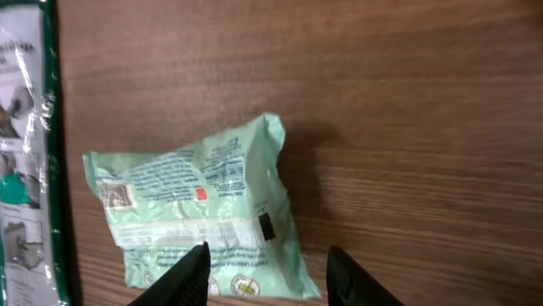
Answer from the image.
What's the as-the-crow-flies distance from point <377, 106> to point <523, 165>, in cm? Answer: 5.7 cm
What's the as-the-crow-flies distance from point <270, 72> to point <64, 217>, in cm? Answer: 18.1 cm
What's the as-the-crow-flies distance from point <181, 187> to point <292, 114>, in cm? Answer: 6.1 cm
